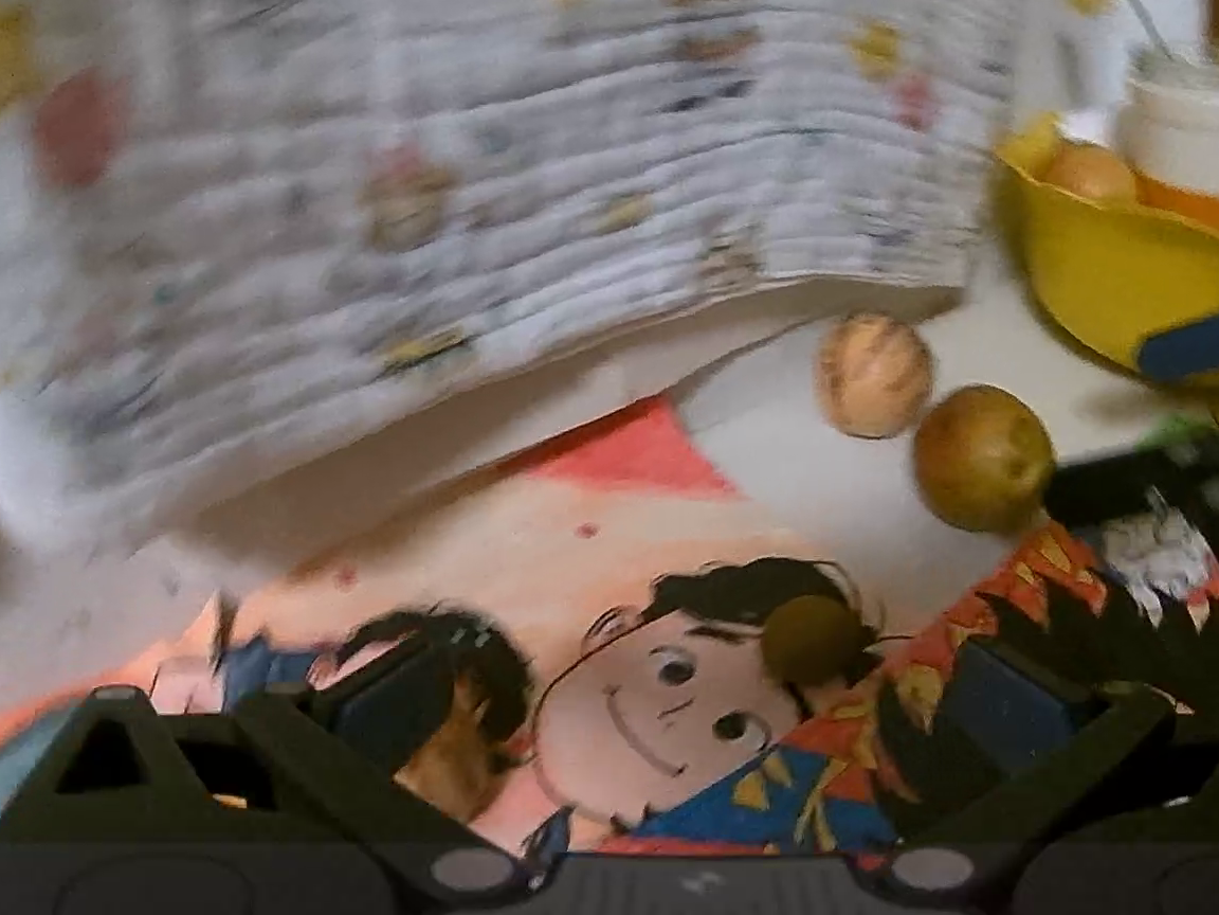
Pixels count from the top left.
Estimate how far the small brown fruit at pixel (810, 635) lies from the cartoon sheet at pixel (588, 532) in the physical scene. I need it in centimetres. 10.6 cm
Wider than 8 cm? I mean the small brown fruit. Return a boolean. false
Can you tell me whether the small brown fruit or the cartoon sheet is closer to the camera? the small brown fruit
